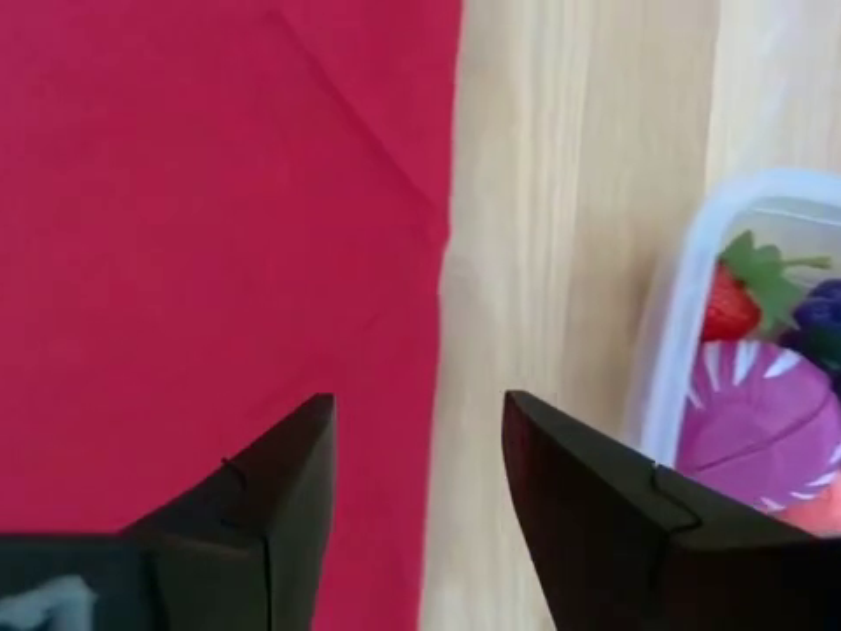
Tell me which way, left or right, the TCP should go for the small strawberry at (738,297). Right.
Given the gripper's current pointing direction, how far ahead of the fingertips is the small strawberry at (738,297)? 7.3 centimetres.
